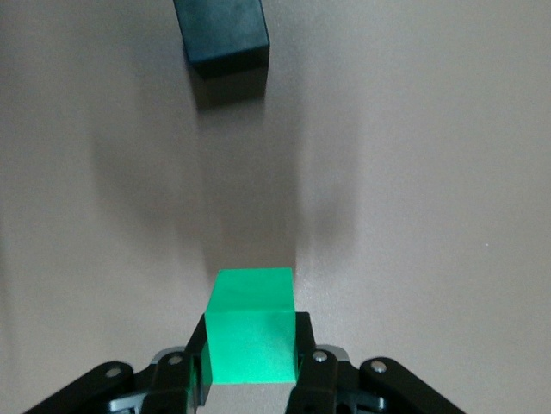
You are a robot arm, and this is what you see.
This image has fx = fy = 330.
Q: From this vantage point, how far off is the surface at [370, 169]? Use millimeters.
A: 180
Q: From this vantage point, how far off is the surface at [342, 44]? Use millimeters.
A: 169
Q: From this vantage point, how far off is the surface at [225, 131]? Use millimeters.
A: 173
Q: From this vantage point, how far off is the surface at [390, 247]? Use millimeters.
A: 187
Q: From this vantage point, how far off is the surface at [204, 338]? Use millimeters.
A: 133
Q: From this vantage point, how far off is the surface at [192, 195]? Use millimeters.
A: 178
